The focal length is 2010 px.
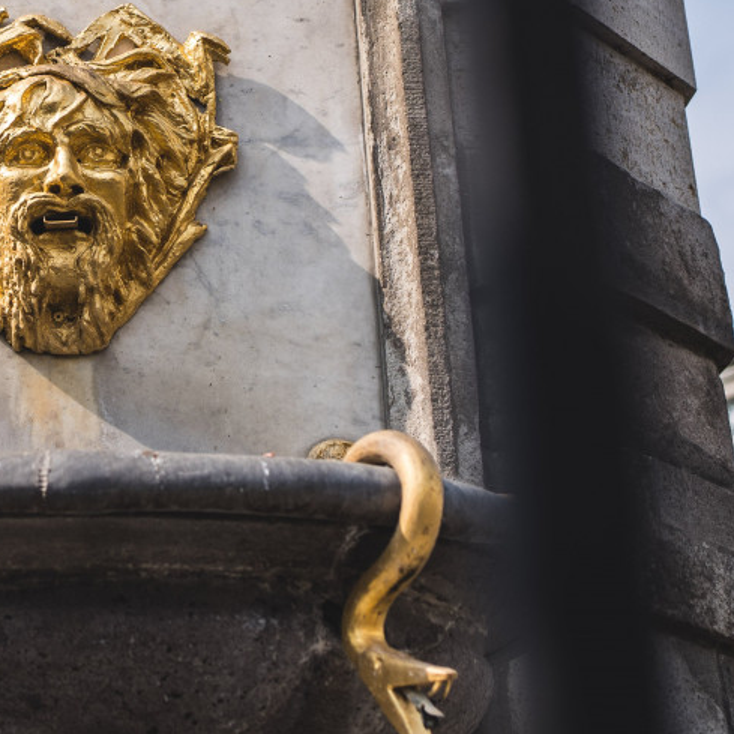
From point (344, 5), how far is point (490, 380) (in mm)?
1109

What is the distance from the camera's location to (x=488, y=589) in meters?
3.52

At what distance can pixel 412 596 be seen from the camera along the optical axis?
3439 millimetres

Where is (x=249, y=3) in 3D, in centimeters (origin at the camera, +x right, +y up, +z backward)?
(-29, 90, -495)

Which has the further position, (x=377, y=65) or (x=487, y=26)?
(x=377, y=65)

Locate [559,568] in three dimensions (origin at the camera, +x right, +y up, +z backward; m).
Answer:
(0.10, -0.10, -1.03)

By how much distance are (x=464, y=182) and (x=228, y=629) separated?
178 centimetres

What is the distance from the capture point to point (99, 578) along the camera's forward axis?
3214 mm

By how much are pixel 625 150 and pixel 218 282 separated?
1275 millimetres

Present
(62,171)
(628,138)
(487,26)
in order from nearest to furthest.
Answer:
(487,26), (62,171), (628,138)

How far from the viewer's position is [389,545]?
3.20 meters

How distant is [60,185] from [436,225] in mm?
879

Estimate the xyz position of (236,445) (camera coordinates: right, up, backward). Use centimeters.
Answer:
(-29, -17, -445)

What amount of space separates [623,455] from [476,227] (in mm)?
3753

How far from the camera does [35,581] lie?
322 cm

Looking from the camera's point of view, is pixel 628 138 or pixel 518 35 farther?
pixel 628 138

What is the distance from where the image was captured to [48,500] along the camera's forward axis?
2.99 meters

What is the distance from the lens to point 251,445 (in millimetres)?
4452

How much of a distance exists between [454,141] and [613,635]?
3.94 m

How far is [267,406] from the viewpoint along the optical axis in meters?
4.50

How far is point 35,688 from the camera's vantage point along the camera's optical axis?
3213mm

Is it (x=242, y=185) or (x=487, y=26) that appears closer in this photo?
(x=487, y=26)

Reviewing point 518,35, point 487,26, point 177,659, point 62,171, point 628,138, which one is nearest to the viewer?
point 518,35
